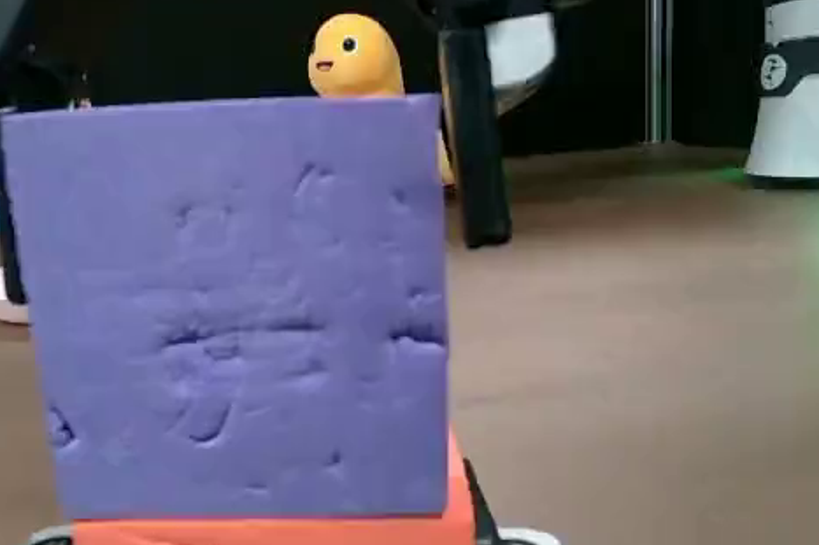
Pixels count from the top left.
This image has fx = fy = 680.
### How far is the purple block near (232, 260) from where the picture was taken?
~0.091 meters.

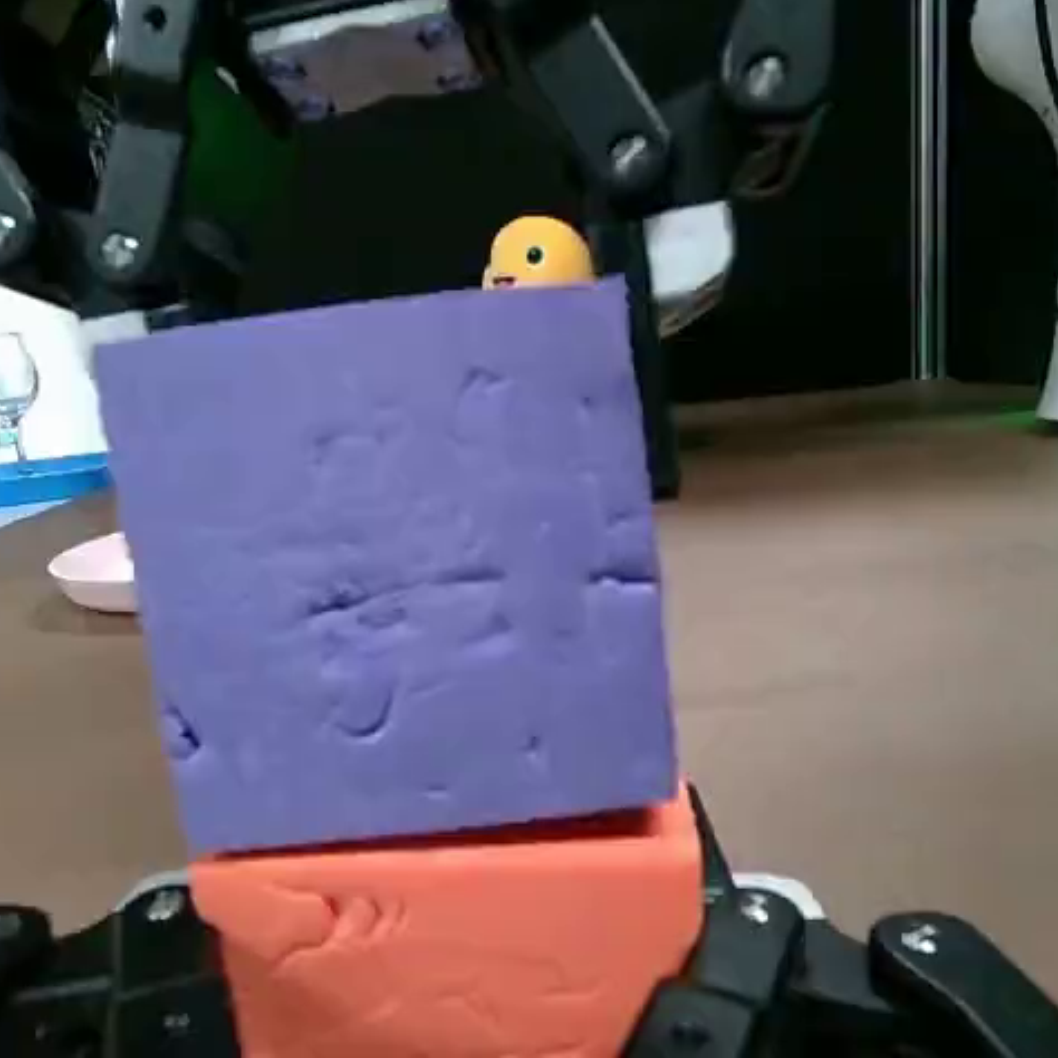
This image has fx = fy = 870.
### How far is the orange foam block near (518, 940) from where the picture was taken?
~0.099 meters.

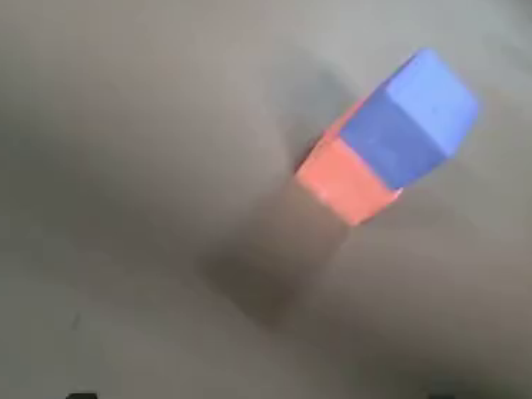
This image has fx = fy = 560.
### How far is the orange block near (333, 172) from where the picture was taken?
~0.412 meters.

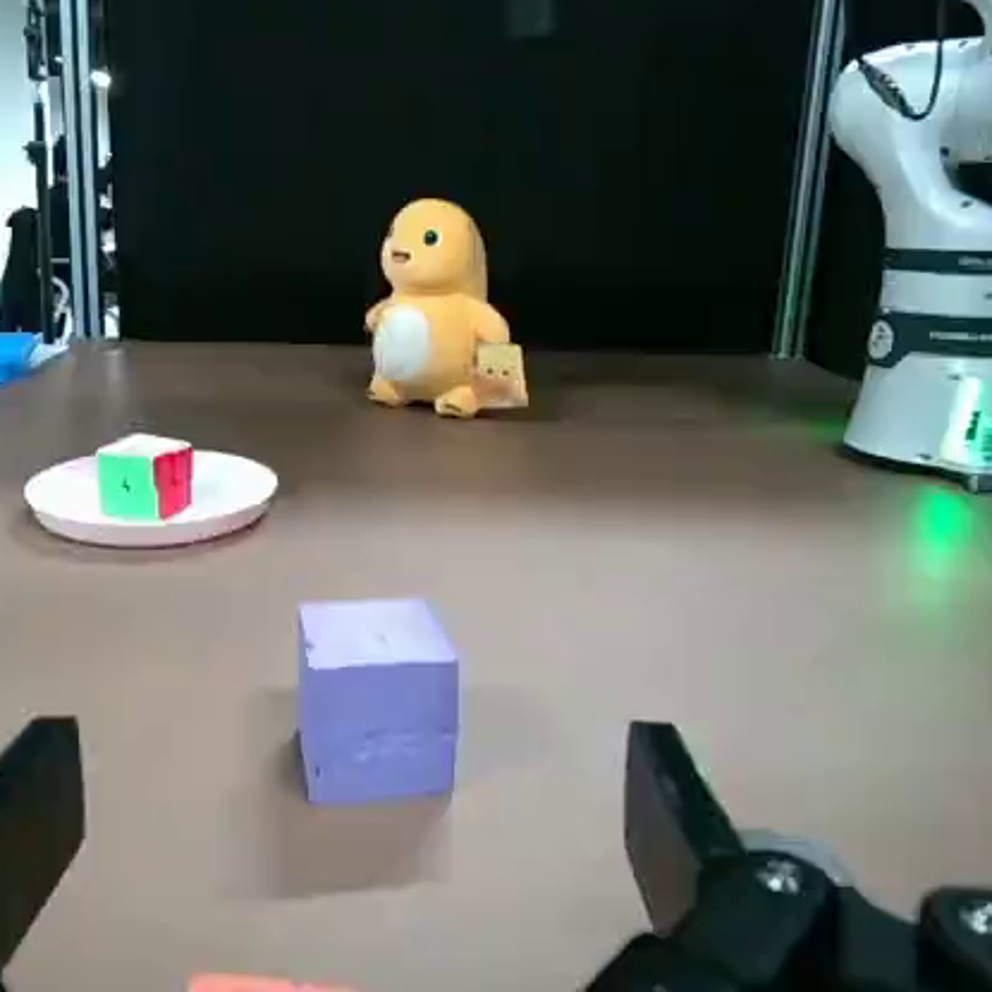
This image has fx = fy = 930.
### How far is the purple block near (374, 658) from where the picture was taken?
~0.363 meters.

